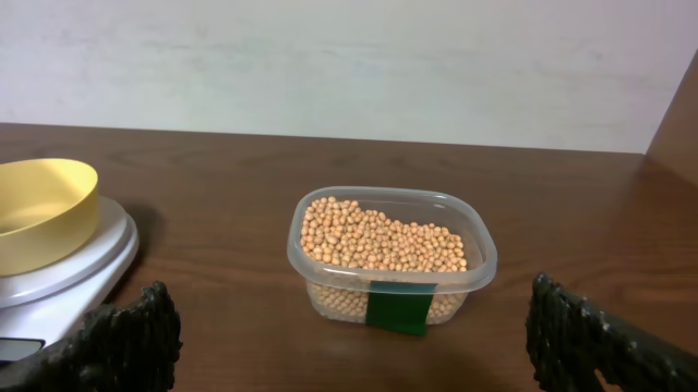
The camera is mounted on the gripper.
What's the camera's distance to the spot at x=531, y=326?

96 millimetres

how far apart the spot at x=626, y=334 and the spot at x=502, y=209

431 millimetres

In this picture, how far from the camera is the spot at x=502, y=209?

468 millimetres

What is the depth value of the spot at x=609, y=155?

667 millimetres

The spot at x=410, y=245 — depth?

307 millimetres

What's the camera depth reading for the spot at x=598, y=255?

398 millimetres

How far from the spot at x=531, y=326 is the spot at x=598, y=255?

385 millimetres

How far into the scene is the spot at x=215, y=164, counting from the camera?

514 millimetres

